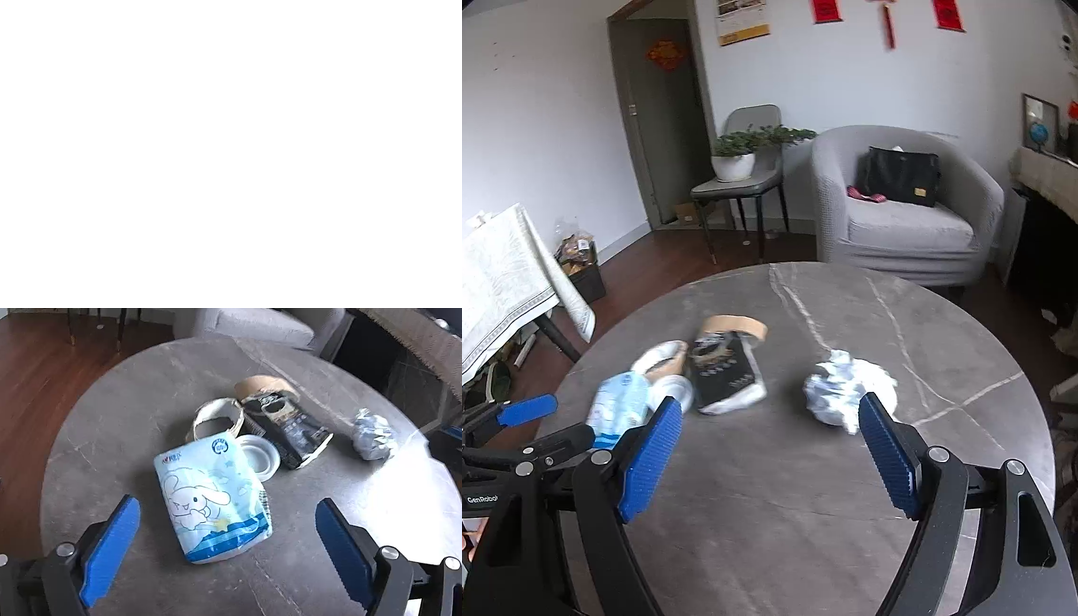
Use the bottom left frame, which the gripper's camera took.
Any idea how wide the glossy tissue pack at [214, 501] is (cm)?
That'd be about 5.8 cm.
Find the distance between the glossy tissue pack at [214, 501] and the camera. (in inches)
It's about 5.6 in away.
